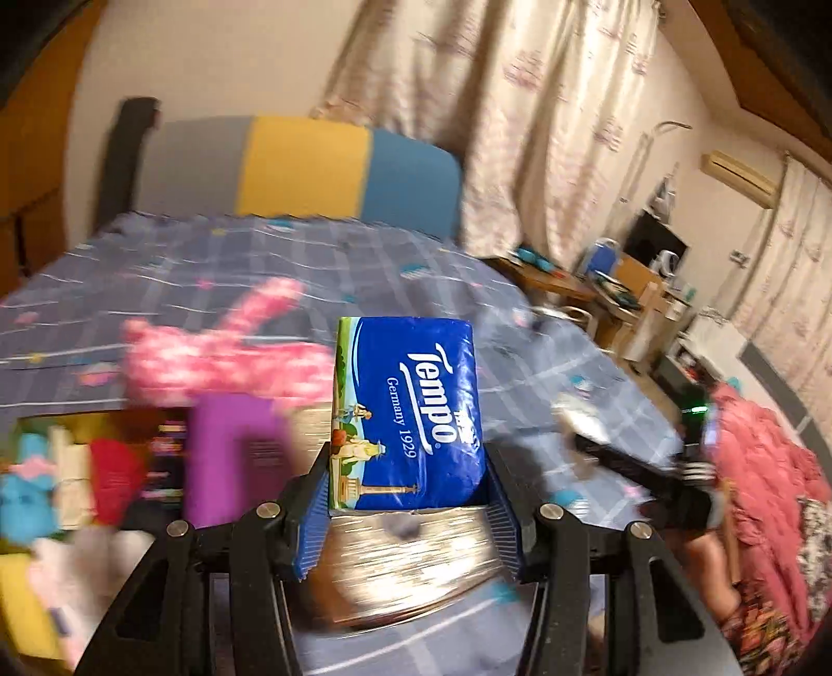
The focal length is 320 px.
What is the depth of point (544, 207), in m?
1.099
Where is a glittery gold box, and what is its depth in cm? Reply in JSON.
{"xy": [411, 562], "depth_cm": 16.5}
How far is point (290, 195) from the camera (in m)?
0.823
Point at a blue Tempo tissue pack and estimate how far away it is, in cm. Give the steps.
Pixel: (408, 411)
Opposite edges: (332, 414), (480, 417)
Apparent span = √((480 − 332)² + (417 − 414)²) = 148 px
Real span ≈ 5.0 cm
Distance from the camera = focal length × real span / apparent span = 320 × 5.0 / 148 = 10.8 cm
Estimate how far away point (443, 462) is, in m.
0.096
